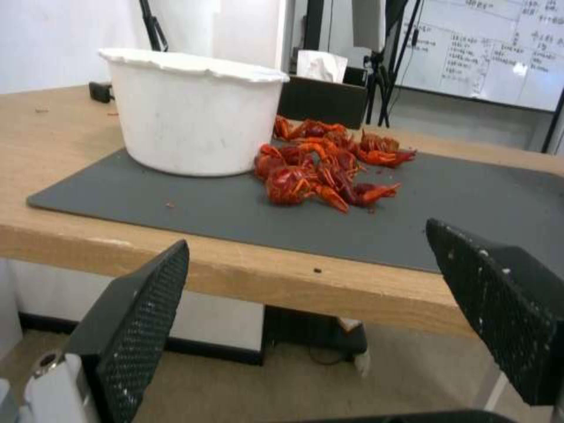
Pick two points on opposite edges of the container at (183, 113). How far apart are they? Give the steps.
Actual size ≈ 17.4 cm
Opposite edges: (116, 103), (272, 128)
Size in pixels = √((272 - 116)² + (128 - 103)²) = 158 px
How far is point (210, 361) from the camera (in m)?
1.11
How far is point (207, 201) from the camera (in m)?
0.28
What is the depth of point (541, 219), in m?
0.35
